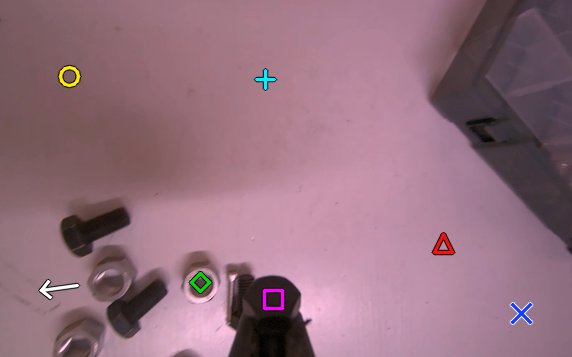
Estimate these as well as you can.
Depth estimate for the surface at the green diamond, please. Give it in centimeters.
17.1 cm.
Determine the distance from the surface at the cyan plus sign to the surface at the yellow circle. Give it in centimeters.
It comes to 13.0 cm.
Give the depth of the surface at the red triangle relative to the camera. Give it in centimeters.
The surface at the red triangle sits about 25.3 cm away.
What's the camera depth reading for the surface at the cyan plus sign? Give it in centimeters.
The depth is 19.5 cm.
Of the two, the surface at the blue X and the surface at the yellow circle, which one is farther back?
That would be the surface at the blue X.
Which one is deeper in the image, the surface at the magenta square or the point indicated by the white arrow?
The point indicated by the white arrow sits farther back.
